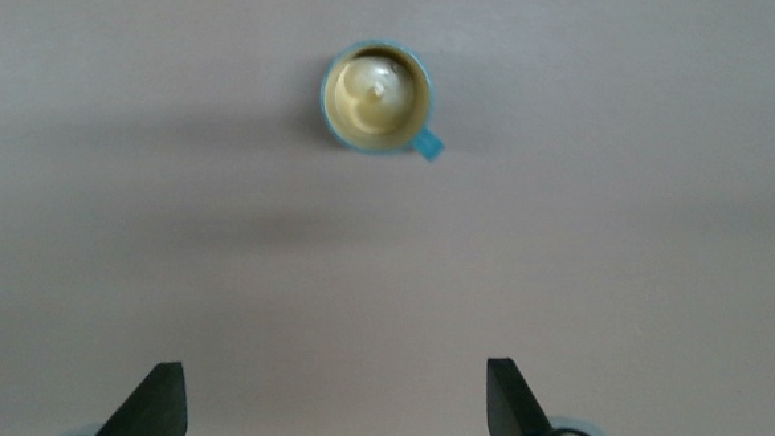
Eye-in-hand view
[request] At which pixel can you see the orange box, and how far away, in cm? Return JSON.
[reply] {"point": null, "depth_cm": null}
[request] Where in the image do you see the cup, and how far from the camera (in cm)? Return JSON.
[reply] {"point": [376, 100], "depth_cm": 46.5}
